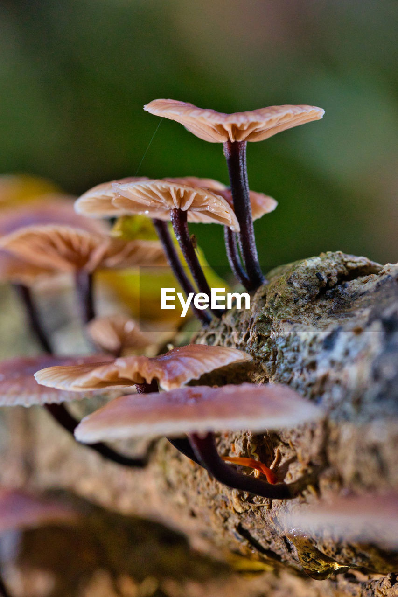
The true length of the mushroom cap at (198,412), not its pixel size, is 2.7 cm.
The distance between the lens and the mushroom cap at (198,412) is 6.3 cm.
